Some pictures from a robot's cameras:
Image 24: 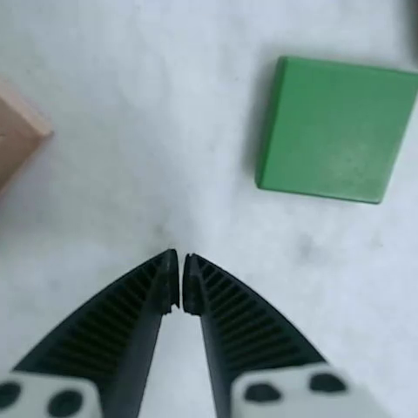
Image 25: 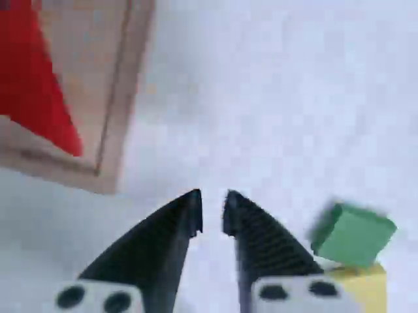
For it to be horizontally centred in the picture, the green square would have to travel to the left.
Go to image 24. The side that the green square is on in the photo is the right.
